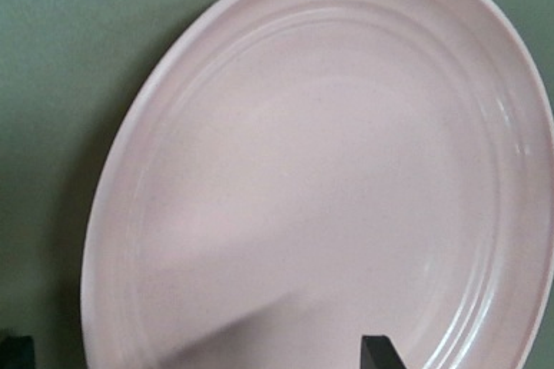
the plate at (322, 212) lateral side relative to the gripper ... Right.
Image up/down needed from the gripper's centerline for the plate at (322, 212) ... Up.
fingertip plane to the plate at (322, 212) ... 4 cm.
